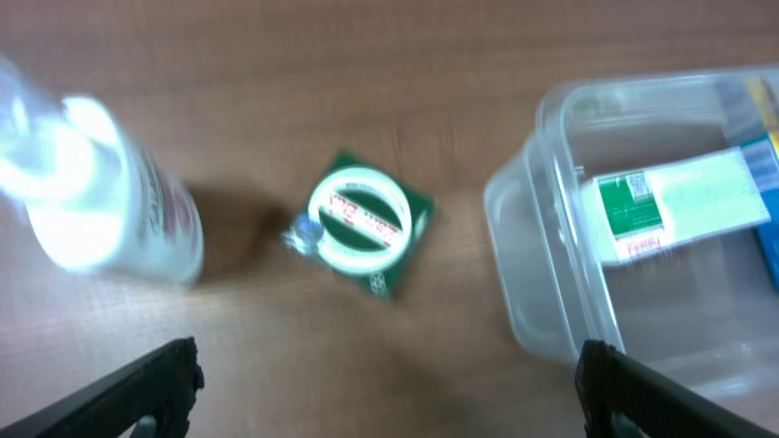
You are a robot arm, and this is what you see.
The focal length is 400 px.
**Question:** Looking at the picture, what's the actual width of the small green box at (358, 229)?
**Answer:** 6.2 centimetres.

